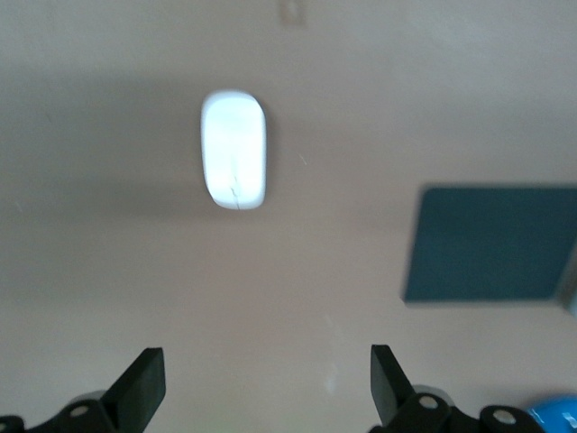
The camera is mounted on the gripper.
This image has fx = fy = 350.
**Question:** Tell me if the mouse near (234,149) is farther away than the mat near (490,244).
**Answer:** No.

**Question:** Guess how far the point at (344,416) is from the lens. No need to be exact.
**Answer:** 54cm.

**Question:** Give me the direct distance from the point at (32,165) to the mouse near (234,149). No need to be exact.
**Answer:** 21cm.

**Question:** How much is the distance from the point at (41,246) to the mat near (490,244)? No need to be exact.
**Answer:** 52cm.

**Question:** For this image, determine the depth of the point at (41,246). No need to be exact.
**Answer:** 39cm.

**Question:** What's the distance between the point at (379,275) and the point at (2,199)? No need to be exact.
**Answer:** 43cm.

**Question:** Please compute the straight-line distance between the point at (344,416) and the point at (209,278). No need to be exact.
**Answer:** 32cm.

